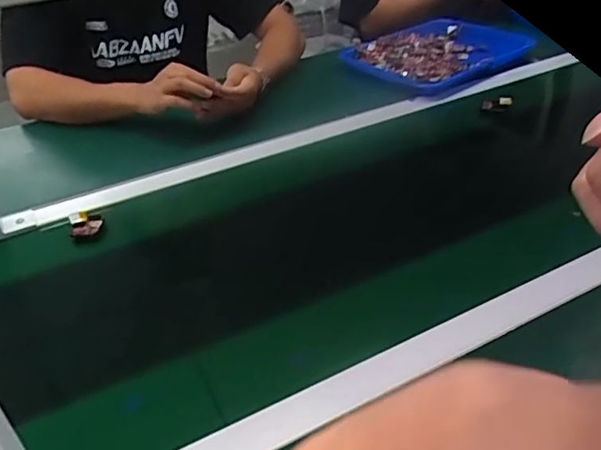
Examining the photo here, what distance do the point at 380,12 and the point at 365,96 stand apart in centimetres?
43.5

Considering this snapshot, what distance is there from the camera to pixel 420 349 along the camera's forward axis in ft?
1.79

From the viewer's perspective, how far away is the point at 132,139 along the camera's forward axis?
85.1 centimetres

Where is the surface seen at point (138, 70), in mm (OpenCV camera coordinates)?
(-338, -322, 1175)

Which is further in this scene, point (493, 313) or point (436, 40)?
point (436, 40)

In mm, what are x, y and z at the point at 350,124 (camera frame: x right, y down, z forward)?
(82, -166, 925)

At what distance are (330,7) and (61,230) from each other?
6.922 ft

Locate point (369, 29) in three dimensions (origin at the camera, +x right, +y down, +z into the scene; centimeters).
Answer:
(16.5, -46.5, 133.8)

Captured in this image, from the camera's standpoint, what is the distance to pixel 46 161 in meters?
0.94

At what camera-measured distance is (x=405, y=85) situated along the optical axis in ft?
3.29

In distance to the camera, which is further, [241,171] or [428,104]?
[428,104]

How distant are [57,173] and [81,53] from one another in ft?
0.98

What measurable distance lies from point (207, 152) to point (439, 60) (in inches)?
19.75

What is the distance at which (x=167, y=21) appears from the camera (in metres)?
1.14

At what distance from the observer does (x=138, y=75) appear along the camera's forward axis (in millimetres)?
1183

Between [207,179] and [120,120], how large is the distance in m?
0.27

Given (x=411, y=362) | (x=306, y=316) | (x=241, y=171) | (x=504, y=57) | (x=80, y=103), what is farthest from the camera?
(x=504, y=57)

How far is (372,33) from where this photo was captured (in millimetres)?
1336

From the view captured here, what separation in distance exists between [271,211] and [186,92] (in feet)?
0.73

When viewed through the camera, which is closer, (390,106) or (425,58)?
(390,106)

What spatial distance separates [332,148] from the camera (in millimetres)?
845

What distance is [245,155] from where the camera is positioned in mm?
837

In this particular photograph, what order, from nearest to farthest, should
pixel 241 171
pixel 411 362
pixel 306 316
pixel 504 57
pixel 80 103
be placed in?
pixel 411 362, pixel 306 316, pixel 241 171, pixel 80 103, pixel 504 57
